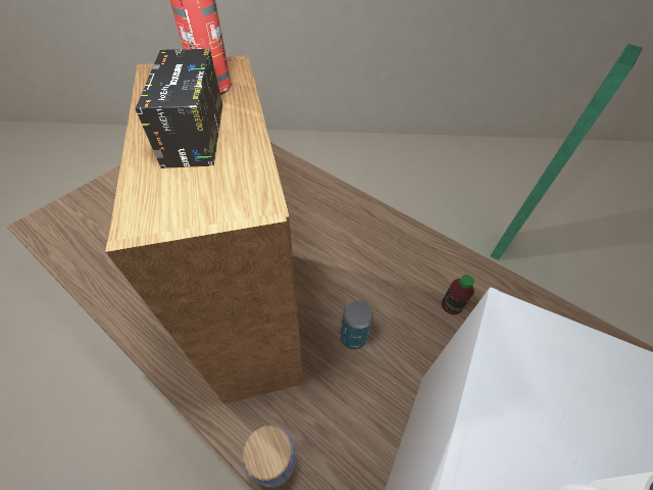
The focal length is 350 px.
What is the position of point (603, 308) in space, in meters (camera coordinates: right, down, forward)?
(1.518, 0.349, 1.918)

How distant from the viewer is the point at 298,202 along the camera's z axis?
1123 millimetres

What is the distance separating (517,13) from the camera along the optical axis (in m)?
2.20

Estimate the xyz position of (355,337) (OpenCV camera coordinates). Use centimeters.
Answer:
(6.4, 20.3, 76.8)

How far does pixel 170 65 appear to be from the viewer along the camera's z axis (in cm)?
39.6

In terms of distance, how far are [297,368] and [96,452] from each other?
1321mm

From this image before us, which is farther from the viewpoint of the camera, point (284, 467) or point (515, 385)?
point (284, 467)

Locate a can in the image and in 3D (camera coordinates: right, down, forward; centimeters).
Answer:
[356,324], at (6.3, 16.6, 73.4)

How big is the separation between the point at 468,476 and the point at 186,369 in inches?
25.13

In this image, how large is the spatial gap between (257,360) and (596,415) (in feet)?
1.55

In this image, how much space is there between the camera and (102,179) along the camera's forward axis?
3.837ft

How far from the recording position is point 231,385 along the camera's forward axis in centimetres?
67.0

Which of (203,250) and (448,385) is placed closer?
(203,250)

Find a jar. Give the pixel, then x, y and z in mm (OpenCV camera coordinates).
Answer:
(269, 455), at (-96, 358, 595)

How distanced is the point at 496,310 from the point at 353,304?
13.67 inches

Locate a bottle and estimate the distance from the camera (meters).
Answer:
(458, 295), 0.824 meters

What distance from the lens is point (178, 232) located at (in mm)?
341

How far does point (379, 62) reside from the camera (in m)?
2.45

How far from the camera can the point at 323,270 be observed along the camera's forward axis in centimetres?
96.4

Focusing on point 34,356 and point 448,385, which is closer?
point 448,385

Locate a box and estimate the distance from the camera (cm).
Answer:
(182, 108), 34.6 cm
